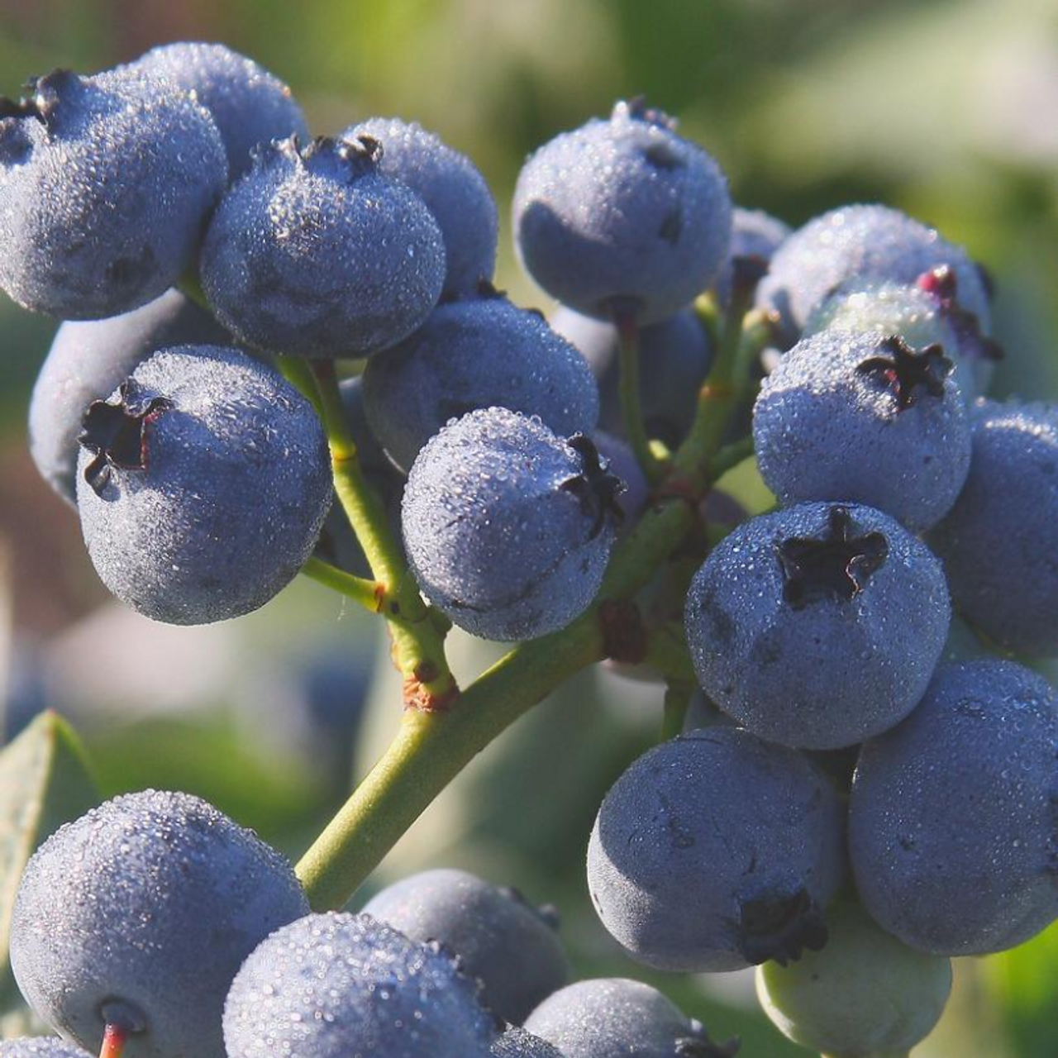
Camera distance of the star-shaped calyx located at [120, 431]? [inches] 5
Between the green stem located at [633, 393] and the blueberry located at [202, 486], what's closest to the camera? blueberry
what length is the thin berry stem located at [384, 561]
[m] 0.02
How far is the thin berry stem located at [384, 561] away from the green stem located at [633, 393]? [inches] 1
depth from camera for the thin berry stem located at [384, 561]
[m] 0.15
